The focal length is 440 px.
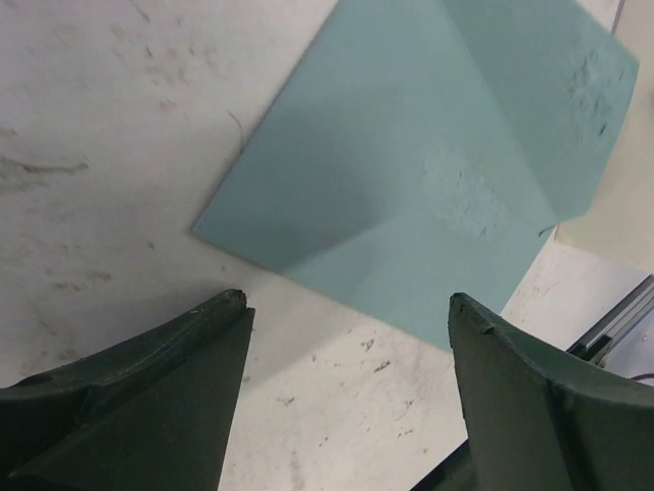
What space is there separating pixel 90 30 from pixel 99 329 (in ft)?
0.257

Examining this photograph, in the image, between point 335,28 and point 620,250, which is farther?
point 620,250

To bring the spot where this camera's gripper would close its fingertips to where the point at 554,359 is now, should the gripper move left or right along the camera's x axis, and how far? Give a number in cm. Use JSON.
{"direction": "right", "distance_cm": 3.8}

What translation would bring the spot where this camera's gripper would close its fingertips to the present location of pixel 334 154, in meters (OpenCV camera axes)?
(-0.004, -0.050, 0.004)

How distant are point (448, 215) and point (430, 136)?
44mm

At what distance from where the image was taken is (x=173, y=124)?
0.119m

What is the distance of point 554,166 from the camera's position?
23.5 cm

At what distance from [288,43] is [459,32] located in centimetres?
7.3

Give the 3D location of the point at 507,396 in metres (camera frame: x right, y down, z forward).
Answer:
(0.036, 0.030, 0.084)

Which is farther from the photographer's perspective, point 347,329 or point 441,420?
point 441,420

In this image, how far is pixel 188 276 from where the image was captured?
14.0cm

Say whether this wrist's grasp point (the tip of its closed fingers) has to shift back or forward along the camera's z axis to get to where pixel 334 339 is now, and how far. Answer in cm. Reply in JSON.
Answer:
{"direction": "forward", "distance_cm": 4.7}

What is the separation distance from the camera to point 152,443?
0.085 meters

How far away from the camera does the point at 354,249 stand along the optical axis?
0.178 metres

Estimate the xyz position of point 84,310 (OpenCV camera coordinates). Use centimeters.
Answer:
(-6.6, 1.8, 12.6)

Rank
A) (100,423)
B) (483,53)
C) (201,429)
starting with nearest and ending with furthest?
(100,423), (201,429), (483,53)

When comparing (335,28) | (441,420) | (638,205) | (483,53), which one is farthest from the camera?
(441,420)

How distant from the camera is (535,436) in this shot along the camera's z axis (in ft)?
0.229

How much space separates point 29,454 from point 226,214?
0.290ft

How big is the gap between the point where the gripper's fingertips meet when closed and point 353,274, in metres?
0.036

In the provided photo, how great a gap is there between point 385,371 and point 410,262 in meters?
0.067

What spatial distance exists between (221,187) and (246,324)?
45 mm

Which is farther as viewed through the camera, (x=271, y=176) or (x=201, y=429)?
(x=271, y=176)

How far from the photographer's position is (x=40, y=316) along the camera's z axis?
120 millimetres

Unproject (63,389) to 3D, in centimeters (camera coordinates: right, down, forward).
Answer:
(-3.9, 2.1, 6.8)

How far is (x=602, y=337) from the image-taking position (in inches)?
19.59

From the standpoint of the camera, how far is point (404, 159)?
17.3cm
